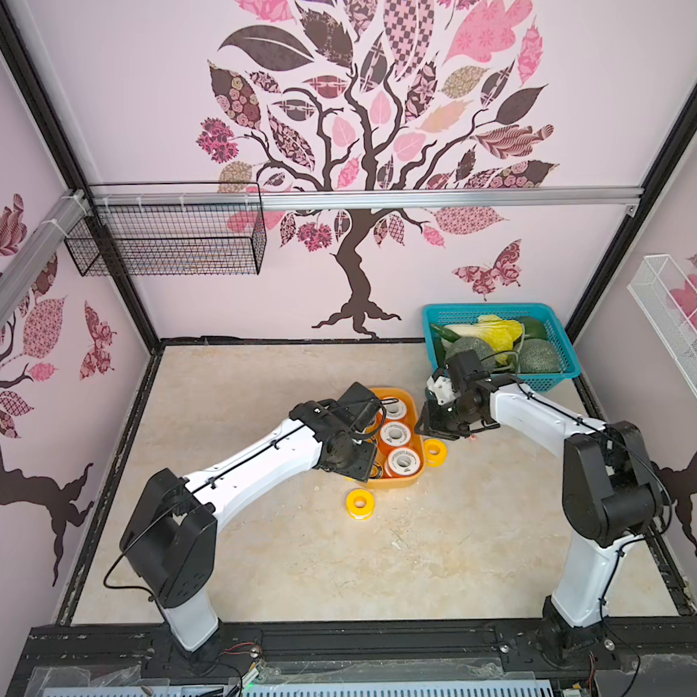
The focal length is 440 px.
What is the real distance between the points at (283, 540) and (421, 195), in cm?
79.2
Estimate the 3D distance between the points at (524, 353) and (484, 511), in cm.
39.3
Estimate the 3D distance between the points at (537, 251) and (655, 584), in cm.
75.6
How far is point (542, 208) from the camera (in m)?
0.997
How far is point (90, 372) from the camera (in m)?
0.983
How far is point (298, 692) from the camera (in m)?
0.719
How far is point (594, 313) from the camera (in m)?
1.162
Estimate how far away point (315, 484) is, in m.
0.959
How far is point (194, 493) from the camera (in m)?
0.468
